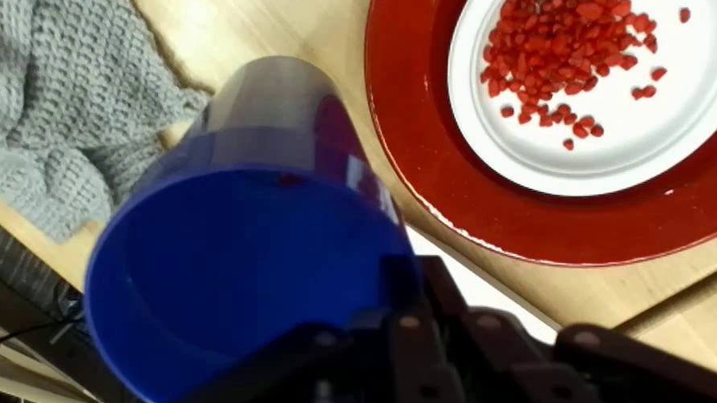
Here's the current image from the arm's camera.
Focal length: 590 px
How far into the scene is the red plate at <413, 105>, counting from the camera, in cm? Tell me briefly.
About 34.4cm from the camera.
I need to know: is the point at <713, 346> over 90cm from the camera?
No.
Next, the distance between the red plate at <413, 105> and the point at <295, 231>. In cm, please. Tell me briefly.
Looks like 14.1cm.
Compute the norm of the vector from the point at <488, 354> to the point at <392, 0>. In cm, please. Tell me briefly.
The distance is about 24.2cm.
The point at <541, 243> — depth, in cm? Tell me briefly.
37.4cm.
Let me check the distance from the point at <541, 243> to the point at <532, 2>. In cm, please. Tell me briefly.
Somewhere around 14.2cm.
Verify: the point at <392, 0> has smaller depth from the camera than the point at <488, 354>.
No.
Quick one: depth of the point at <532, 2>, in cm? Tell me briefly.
32.7cm.
